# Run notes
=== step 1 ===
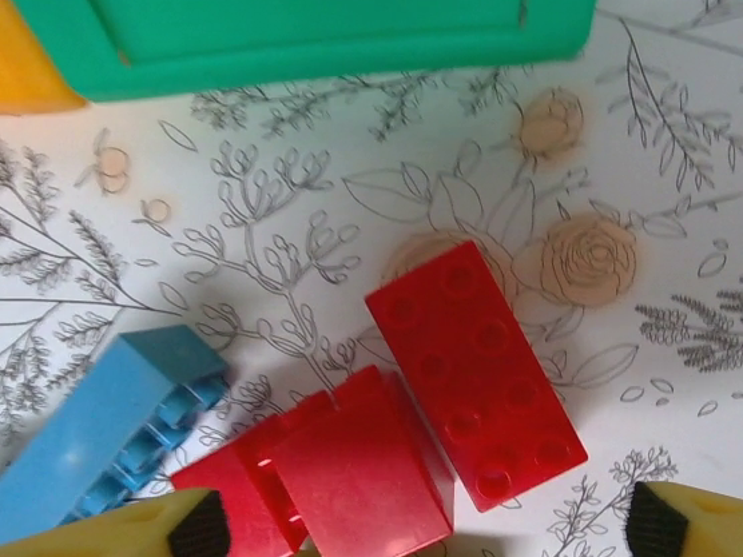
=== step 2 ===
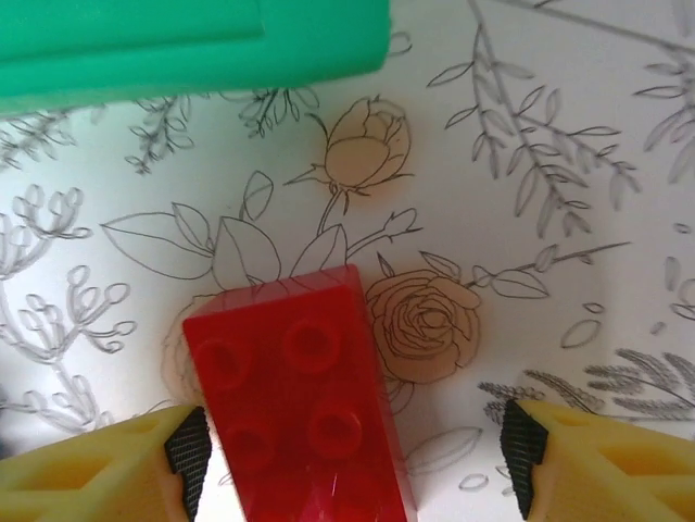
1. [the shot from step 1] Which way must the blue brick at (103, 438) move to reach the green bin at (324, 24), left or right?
right
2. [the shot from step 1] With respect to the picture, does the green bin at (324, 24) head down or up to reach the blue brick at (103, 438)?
down
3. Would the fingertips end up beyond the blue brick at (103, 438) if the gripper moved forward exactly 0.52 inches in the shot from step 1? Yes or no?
no
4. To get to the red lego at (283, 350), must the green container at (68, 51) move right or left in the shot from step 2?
right
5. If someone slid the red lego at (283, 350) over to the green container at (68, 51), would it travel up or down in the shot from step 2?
up
